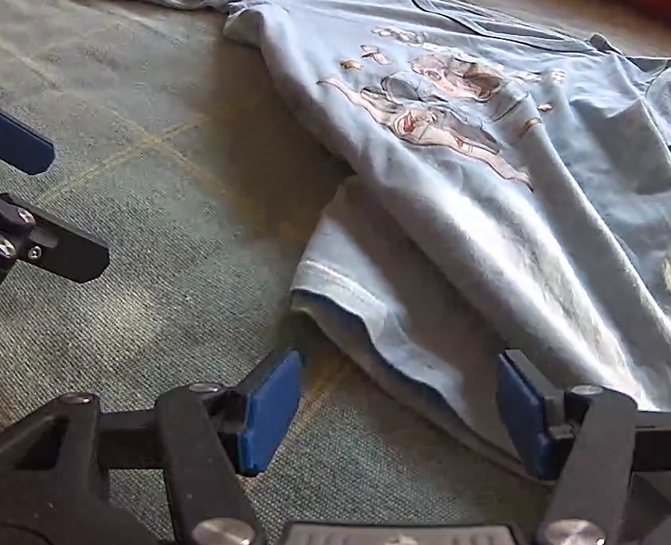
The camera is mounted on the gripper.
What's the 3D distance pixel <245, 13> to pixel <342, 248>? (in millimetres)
229 mm
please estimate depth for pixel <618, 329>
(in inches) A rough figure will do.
9 in
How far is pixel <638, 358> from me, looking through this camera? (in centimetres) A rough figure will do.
22 cm
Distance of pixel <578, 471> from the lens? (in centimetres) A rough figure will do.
7 cm
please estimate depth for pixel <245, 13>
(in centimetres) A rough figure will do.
38 cm
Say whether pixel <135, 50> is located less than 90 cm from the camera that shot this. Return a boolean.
True
